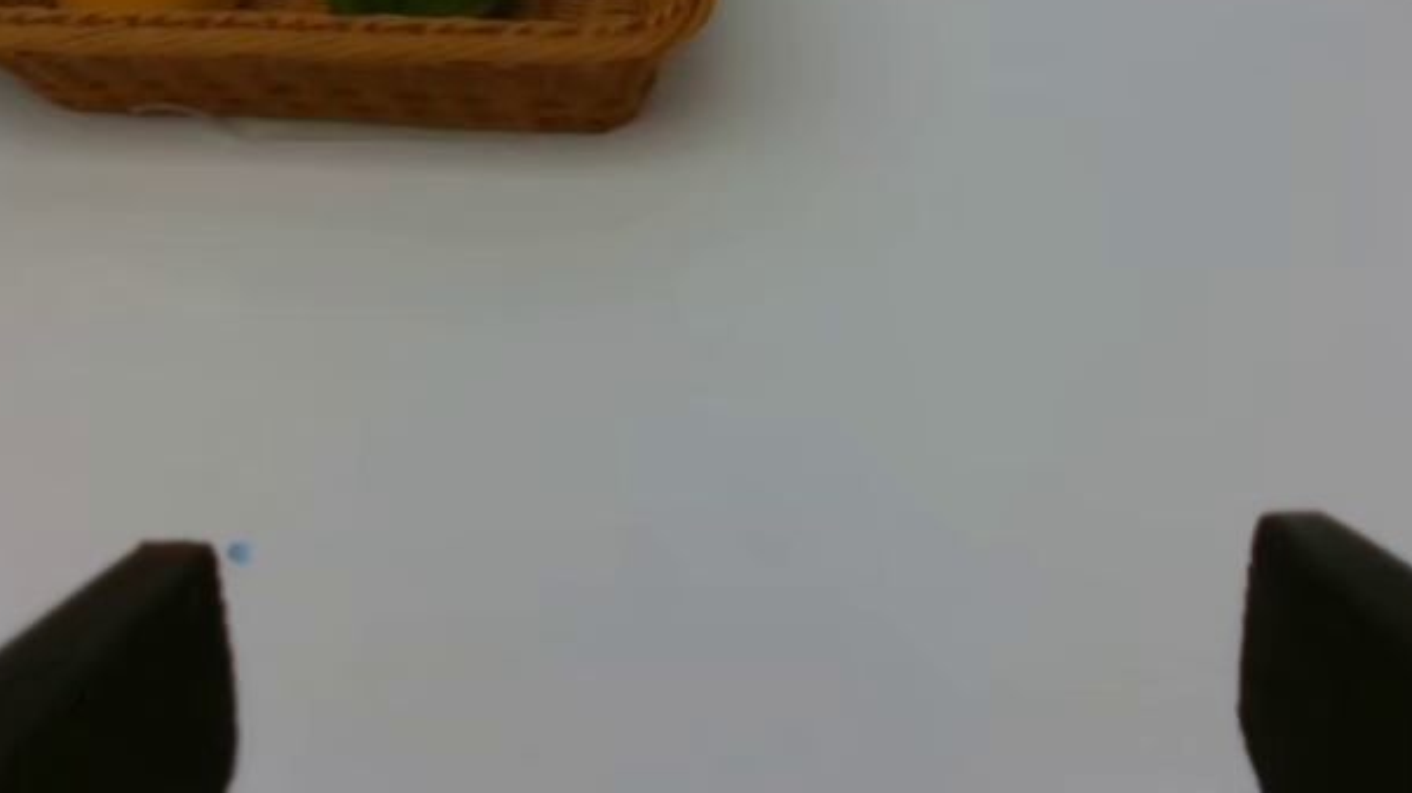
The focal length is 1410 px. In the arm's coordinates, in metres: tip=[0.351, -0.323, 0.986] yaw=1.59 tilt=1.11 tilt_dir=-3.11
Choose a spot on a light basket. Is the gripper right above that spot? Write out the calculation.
Light basket: at (341, 64)
Spot straight below the gripper: below the picture
Gap right in the picture ≈ -0.126 m
Gap up in the picture ≈ 0.309 m
Picture right, in the arm's axes = (cos(yaw), sin(yaw)) = (cos(1.59), sin(1.59)) = (-0.019, 1.000)
Picture up, in the arm's axes = (-sin(yaw), cos(yaw)) = (-1.000, -0.019)
Move = gap right · picture right + gap up · picture up = -0.126 · (-0.019, 1.000) + 0.309 · (-1.000, -0.019) = (-0.307, -0.132) m
New position = tip + move = (0.351, -0.323) + (-0.307, -0.132) = (0.044, -0.455) m
Length of the move = √((-0.307)² + (-0.132)²) = 0.334 m
Lined up (within 0.02 m)? 0.334 ≥ 0.02, so no
